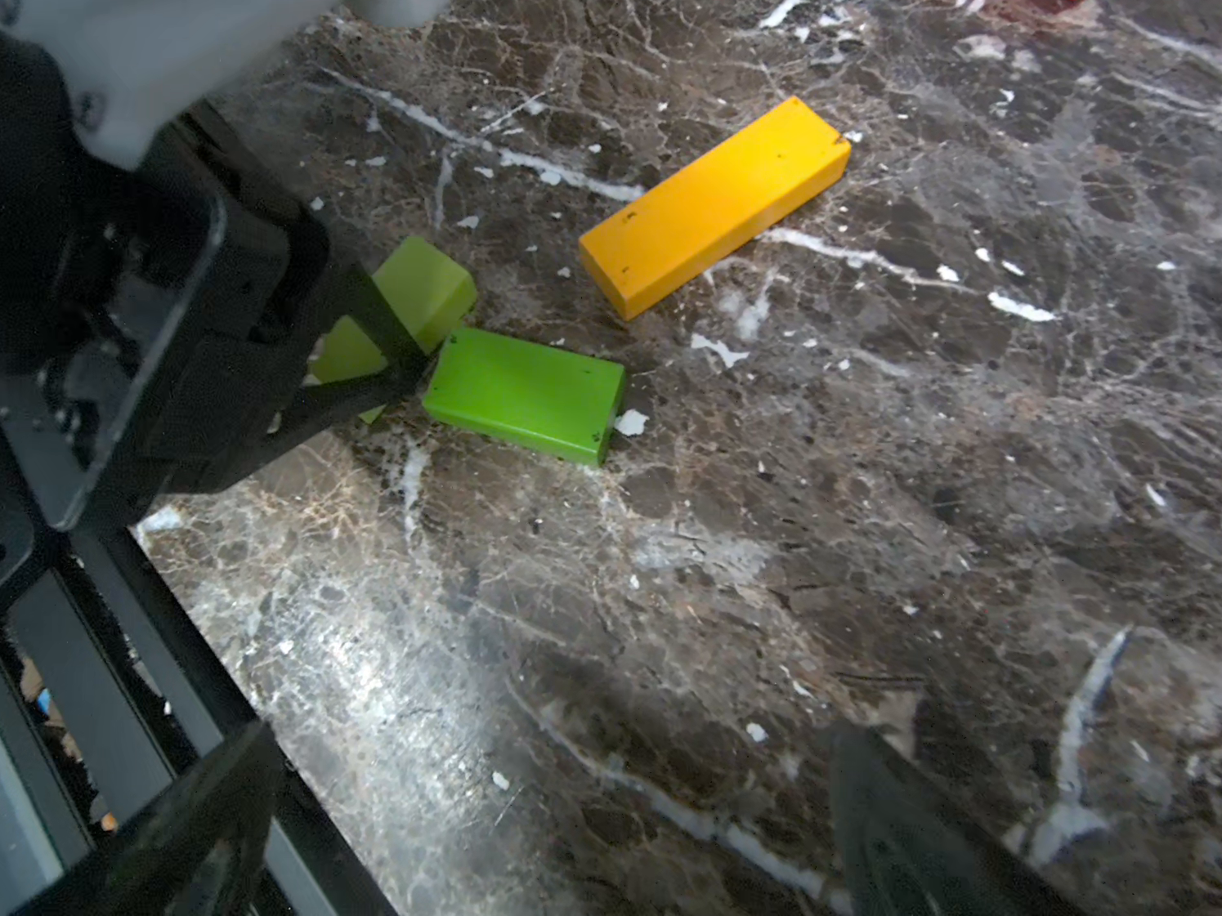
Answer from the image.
**Would a ruler show the green block at <525, 393> as wider than 0.02 m?
(A) Yes
(B) No**
A

**Not the length, the width: how wide is the long yellow block at <776, 165>?
(A) 0.191 m
(B) 0.104 m
(C) 0.031 m
(D) 0.057 m**
C

**How long is the green block at <525, 393>?
(A) 0.060 m
(B) 0.037 m**
A

**Need the long yellow block at <776, 165>'s length.
(A) 0.053 m
(B) 0.093 m**
B

**Judging from the image, how far is the green block at <525, 393> from the long yellow block at <776, 165>?
(A) 0.111 m
(B) 0.057 m**
A

